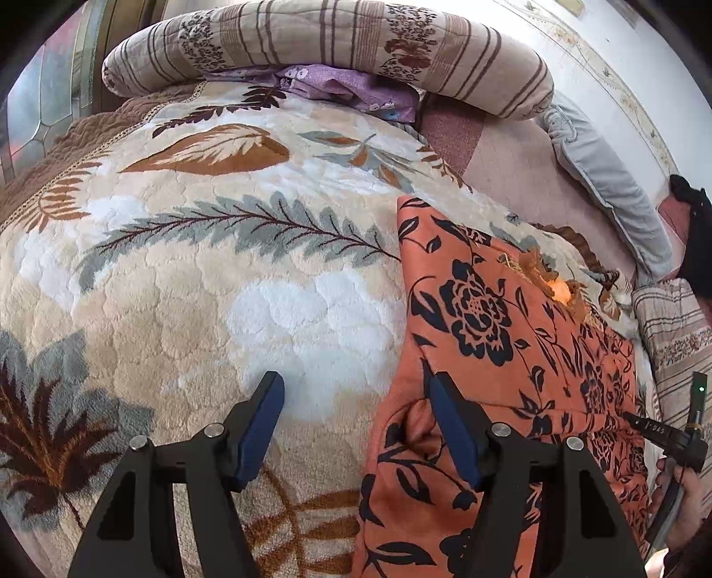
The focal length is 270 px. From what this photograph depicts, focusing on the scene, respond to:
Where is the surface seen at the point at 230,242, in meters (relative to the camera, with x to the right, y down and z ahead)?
(-0.079, -0.040, 0.157)

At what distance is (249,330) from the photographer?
0.429 feet

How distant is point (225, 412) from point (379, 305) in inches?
4.41

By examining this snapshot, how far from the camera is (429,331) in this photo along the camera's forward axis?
5.78 inches

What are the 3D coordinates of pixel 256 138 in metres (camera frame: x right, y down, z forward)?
(-0.102, -0.174, 0.232)

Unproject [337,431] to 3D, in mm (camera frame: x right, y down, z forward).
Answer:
(-8, 58, 118)

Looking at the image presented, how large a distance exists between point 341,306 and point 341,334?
0.020 meters

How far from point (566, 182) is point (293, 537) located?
25.53 inches

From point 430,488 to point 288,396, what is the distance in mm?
76

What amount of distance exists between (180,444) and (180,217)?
152mm

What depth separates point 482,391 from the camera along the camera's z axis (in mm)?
134

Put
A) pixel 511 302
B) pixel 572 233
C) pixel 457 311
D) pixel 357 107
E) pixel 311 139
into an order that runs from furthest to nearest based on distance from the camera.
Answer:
pixel 572 233 → pixel 357 107 → pixel 311 139 → pixel 511 302 → pixel 457 311

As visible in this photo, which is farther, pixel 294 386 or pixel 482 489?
pixel 294 386

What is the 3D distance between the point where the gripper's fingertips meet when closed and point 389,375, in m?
0.026

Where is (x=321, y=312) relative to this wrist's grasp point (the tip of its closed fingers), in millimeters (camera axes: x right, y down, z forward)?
(-19, -31, 24)

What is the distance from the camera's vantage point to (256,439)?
0.079m

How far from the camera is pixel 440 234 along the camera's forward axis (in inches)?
7.87

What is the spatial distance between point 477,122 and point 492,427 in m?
0.498

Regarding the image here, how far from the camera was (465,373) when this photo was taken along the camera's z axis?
0.138m

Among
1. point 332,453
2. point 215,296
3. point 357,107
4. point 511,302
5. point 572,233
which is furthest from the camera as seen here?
point 572,233

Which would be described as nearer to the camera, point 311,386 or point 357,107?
point 311,386

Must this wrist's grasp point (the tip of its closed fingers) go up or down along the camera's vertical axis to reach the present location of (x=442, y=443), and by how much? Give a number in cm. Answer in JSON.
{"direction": "down", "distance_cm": 2.7}

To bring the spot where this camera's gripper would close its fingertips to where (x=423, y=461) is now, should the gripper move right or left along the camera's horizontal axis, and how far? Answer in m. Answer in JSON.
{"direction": "right", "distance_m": 0.029}

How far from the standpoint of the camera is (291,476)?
9.7 cm

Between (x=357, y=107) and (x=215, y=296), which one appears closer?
(x=215, y=296)

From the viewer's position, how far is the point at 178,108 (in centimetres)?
24.5

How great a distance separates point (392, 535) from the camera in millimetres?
84
